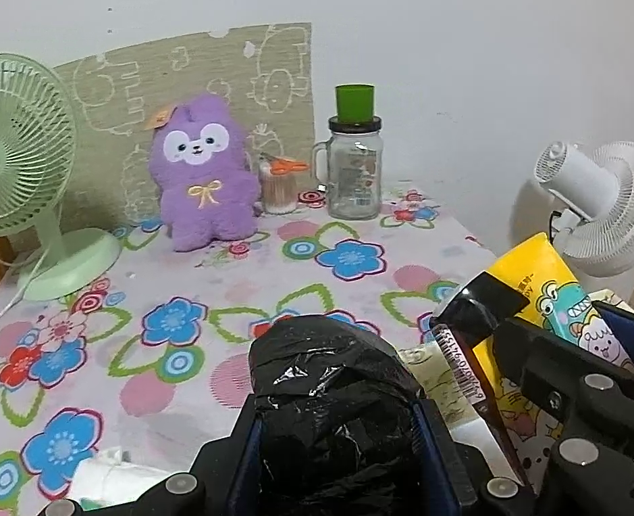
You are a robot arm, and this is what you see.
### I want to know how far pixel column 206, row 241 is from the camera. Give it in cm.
54.8 centimeters

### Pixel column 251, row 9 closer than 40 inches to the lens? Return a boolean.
true

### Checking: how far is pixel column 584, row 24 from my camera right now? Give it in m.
0.648 meters

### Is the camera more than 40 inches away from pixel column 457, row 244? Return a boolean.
false

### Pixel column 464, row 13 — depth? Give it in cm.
60.8 centimeters

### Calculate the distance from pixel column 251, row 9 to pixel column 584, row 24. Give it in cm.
67.8 centimeters

